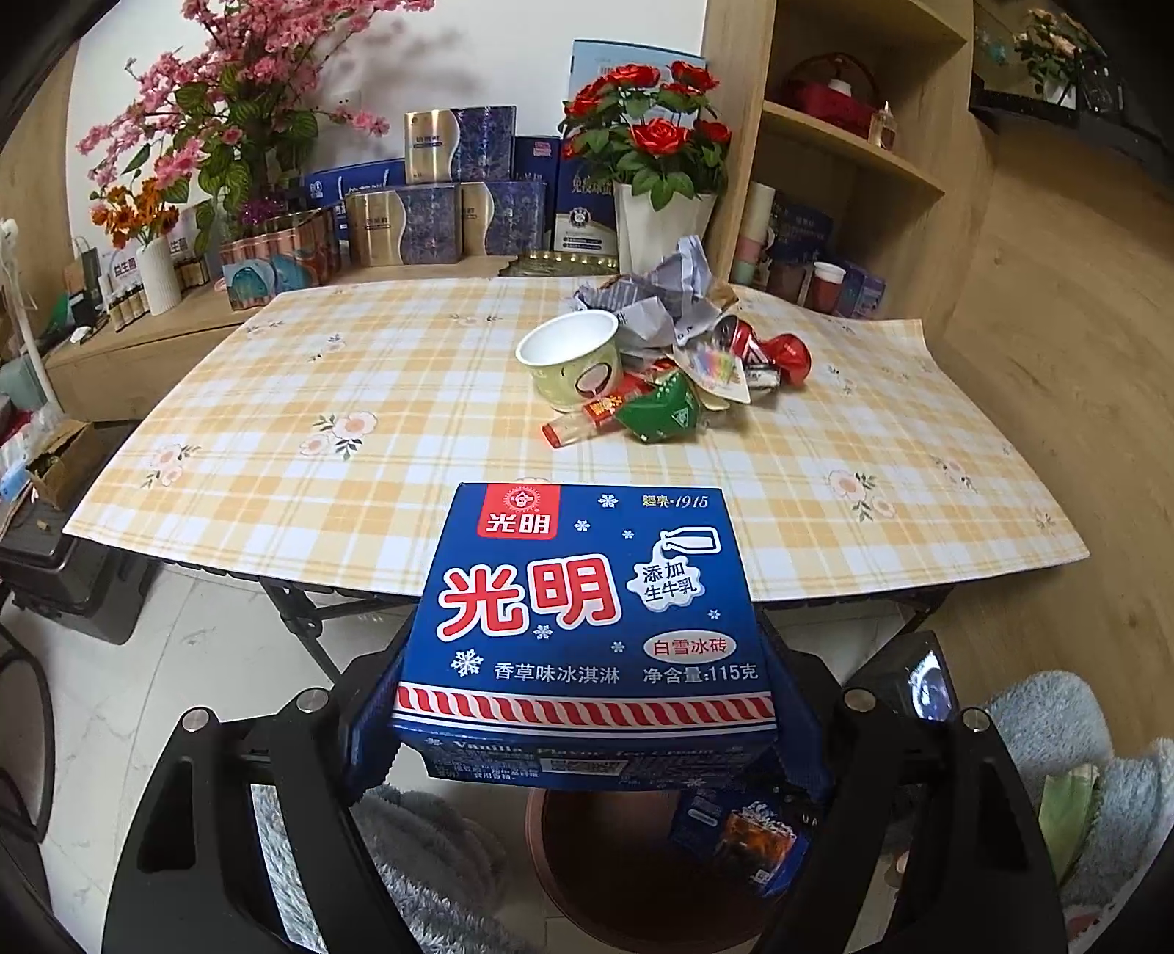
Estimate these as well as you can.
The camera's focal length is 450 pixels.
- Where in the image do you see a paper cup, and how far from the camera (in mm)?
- (x=576, y=368), 332 mm
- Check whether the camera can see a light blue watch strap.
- No.
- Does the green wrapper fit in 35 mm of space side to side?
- No.
